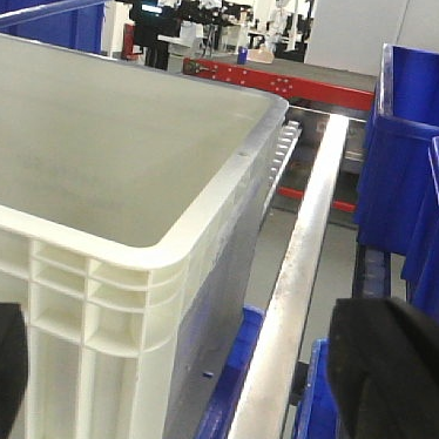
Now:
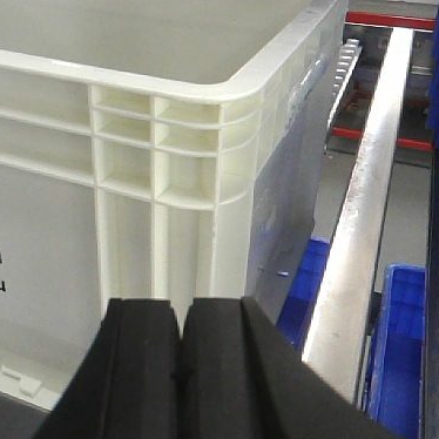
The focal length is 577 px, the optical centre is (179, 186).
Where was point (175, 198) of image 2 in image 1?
[102, 344]
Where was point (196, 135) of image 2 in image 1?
[126, 293]
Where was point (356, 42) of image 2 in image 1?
[296, 125]
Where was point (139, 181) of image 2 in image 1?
[70, 320]
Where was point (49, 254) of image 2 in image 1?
out of view
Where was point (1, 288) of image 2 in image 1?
out of view
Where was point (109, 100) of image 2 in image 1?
[48, 252]
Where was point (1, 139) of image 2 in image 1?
out of view
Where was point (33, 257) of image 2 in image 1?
out of view
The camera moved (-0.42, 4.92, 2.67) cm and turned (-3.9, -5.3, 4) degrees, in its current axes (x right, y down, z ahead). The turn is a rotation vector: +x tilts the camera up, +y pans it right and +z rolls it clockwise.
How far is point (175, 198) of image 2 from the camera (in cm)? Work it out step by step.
Same point in image 1: (102, 344)
Lens distortion: small
Without the rotation = (102, 344) rotated by (3.9, 5.3, -4) degrees = (166, 305)
Shift in y = 305 - 198 = 107 px
Pixels from centre = 305 - 186 = 119 px
Depth = (focal length * move down - pixels from centre * move ahead) / shift = (577 * 4.92 - 119 * 2.67) / 107 = (2838.84 - 317.73) / 107 = 2521.11 / 107 = 23.6 cm
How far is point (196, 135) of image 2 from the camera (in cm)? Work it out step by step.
Same point in image 1: (126, 293)
Lens distortion: small
Without the rotation = (126, 293) rotated by (3.9, 5.3, -4) degrees = (186, 254)
Shift in y = 254 - 135 = 119 px
Pixels from centre = 254 - 186 = 68 px
Depth = (focal length * move down - pixels from centre * move ahead) / shift = (577 * 4.92 - 68 * 2.67) / 119 = (2838.84 - 181.56) / 119 = 2657.28 / 119 = 22.3 cm
